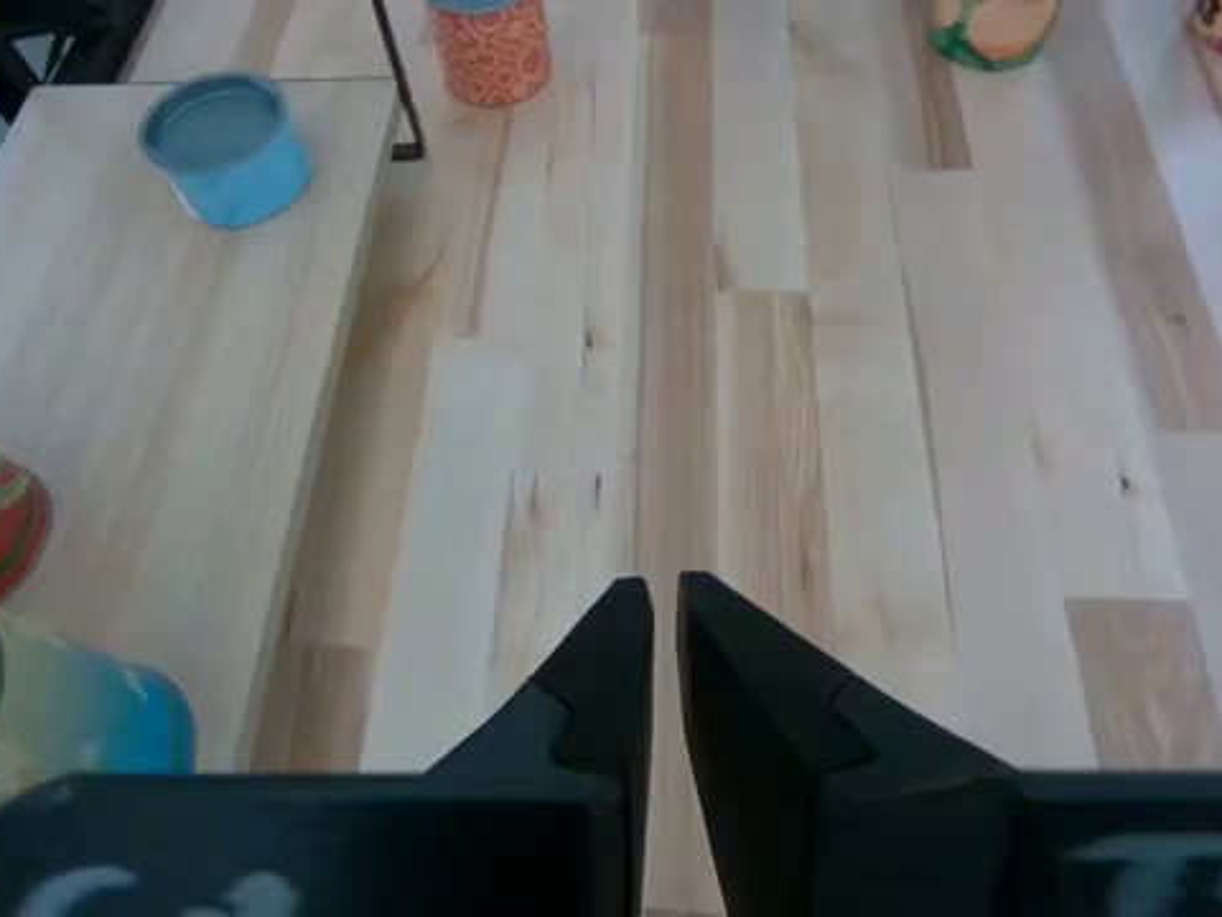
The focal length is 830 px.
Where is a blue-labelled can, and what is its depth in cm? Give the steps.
Pixel: (222, 141)
Edges: (195, 81), (256, 224)
Size in pixels = sqrt((256 - 195)^2 + (224 - 81)^2) = 155 px
True size ≈ 7.1 cm
Distance = focal length * true size / size in pixels = 830 * 7.1 / 155 = 38.0 cm
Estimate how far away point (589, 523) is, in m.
0.34
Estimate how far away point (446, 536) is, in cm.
34.6
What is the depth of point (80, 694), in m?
0.22
